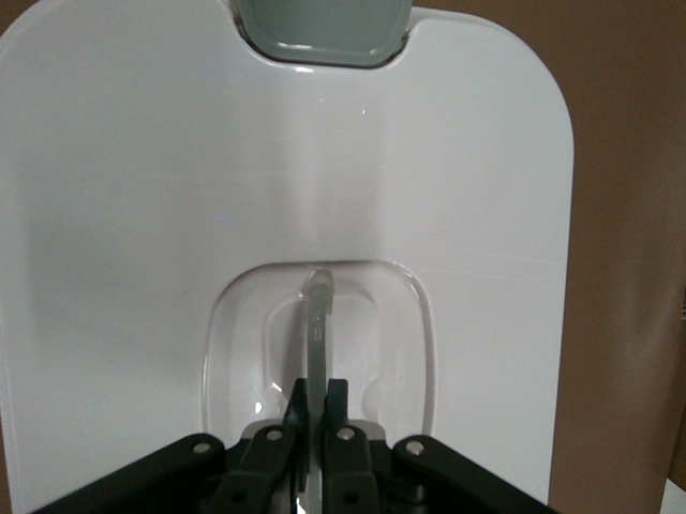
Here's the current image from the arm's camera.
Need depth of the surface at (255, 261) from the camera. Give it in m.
0.175 meters
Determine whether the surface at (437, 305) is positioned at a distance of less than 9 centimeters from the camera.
no
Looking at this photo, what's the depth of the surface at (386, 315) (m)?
0.197 meters
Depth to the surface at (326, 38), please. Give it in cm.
16.0 centimeters
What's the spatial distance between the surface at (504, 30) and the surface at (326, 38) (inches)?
3.1 inches
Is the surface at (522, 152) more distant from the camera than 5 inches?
yes
